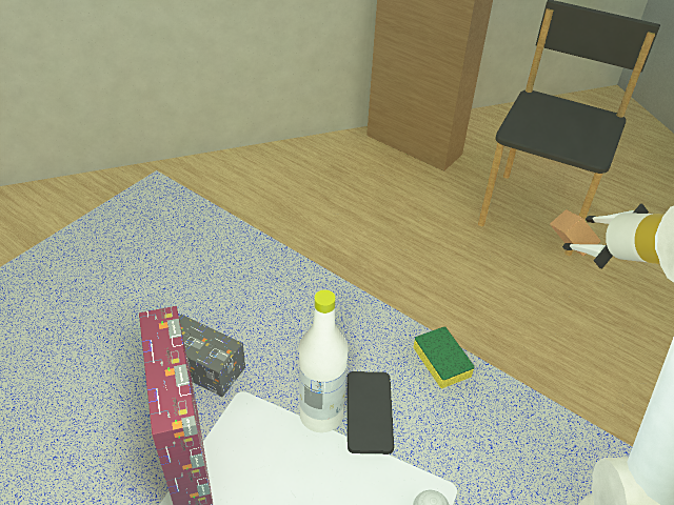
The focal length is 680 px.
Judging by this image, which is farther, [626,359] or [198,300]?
[626,359]

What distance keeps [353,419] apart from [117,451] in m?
0.393

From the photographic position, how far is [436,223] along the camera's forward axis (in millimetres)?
2957

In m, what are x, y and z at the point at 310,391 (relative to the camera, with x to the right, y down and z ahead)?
(-0.042, 0.220, 1.076)

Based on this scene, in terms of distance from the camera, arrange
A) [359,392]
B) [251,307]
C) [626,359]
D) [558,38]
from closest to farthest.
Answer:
[359,392], [251,307], [626,359], [558,38]

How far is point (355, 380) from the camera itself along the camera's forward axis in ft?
4.003

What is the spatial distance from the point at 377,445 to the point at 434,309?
1.509m

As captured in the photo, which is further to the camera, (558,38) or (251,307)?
(558,38)

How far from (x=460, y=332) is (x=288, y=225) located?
0.877 metres

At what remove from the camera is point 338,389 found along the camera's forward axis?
108.0 cm

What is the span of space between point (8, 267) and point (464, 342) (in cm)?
161.0

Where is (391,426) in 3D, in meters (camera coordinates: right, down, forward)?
(0.092, 0.295, 1.155)

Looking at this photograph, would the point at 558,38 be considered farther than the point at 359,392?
Yes

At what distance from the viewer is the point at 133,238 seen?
58.15 inches

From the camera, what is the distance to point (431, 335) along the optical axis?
50.08 inches

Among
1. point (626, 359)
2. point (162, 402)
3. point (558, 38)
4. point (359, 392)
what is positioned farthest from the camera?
point (558, 38)

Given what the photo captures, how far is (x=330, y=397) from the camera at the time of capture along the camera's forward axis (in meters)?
1.081

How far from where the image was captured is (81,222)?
150.8 cm

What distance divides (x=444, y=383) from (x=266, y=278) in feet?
1.401

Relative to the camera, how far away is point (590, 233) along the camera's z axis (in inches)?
44.28

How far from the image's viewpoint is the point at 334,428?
3.795ft

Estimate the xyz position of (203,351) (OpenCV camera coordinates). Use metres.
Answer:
(-0.230, 0.172, 1.176)

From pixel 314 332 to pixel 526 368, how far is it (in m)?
1.606
